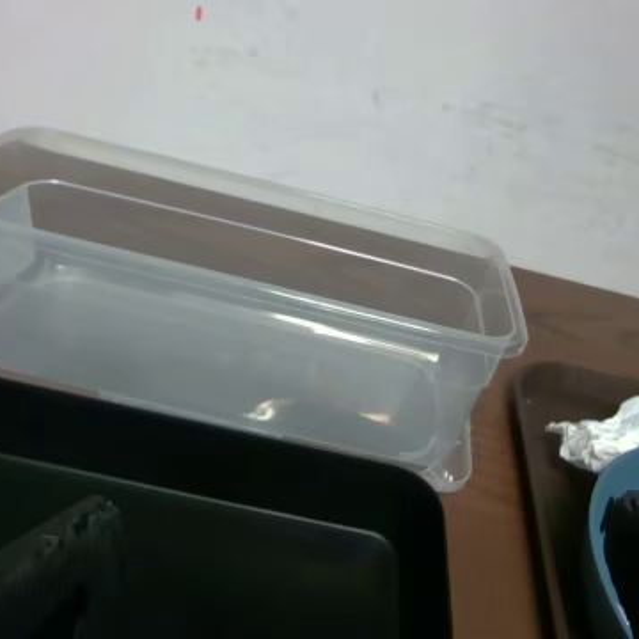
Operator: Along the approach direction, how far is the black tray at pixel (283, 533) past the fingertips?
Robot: 136mm.
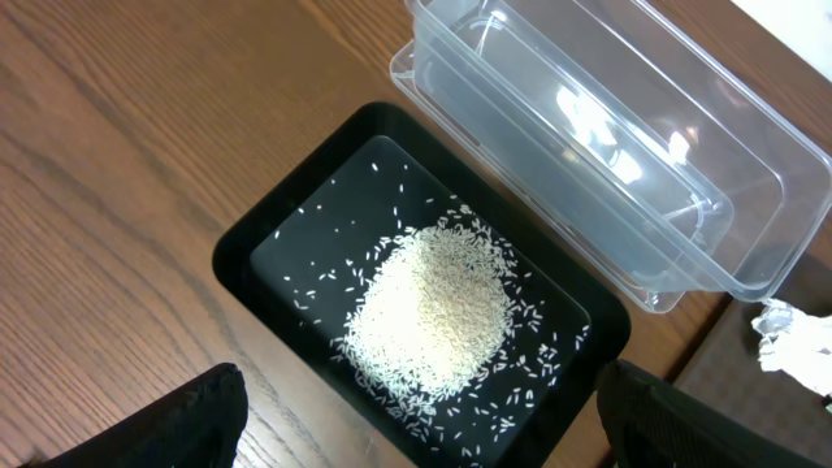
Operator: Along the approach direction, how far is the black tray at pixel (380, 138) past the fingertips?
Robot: 293mm.
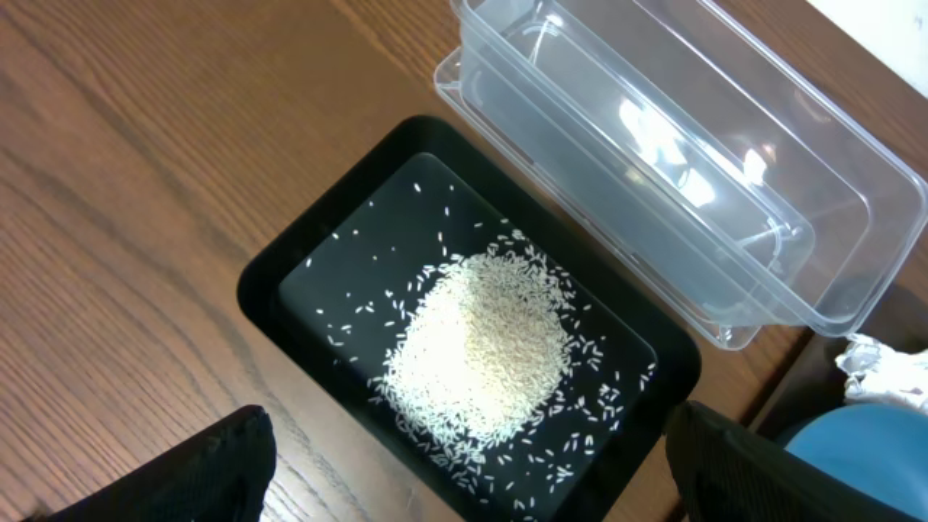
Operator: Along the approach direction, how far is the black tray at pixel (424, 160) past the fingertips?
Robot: 294mm.
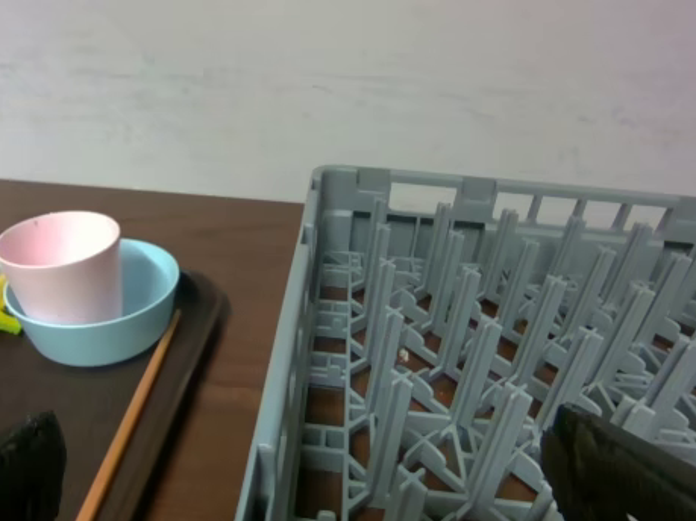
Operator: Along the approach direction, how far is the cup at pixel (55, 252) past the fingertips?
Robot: 248mm.
